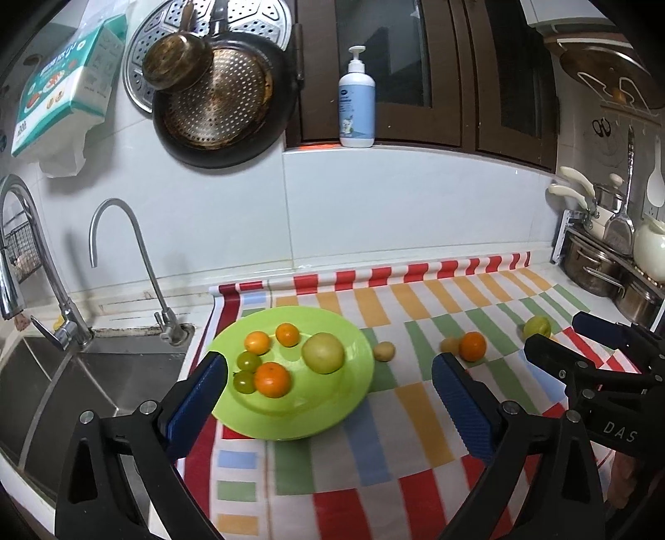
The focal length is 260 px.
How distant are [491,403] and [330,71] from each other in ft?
1.666

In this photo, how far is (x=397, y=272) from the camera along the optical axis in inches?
18.26

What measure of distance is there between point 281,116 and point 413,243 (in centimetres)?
32.8

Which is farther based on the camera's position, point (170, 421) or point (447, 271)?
point (447, 271)

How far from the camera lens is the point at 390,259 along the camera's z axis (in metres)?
0.478

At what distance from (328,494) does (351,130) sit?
18.97 inches

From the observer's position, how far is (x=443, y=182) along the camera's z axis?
0.415 m

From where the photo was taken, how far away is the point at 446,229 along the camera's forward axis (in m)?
0.467

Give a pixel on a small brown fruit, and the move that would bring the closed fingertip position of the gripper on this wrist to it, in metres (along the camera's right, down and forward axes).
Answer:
(383,351), offset (0.069, 0.053, 0.179)

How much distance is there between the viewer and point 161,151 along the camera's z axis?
31.2 cm

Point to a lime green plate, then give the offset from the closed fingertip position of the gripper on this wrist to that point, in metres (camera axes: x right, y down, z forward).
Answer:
(353, 382), offset (0.028, 0.080, 0.146)

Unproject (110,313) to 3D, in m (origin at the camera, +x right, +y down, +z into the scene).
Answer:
(-0.496, 0.071, 0.417)

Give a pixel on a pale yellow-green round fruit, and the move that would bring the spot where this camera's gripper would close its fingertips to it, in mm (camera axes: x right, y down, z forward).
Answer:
(323, 352), offset (-6, 45, 152)

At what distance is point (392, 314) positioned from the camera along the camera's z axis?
1.322ft

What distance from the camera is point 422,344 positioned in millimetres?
340

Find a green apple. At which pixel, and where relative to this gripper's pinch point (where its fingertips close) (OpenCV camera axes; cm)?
(536, 327), offset (31.2, 3.3, 15.6)

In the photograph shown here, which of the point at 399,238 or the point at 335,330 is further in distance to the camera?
the point at 399,238

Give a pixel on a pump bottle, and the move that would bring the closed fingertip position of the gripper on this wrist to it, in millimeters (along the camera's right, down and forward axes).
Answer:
[356,100], offset (44, -325, 200)

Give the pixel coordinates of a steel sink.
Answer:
(83,374)

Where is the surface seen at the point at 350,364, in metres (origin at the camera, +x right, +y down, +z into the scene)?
(0.025, 0.101, 0.303)

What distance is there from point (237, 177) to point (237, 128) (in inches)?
3.50

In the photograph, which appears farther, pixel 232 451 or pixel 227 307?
pixel 227 307

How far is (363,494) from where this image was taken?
17.2cm
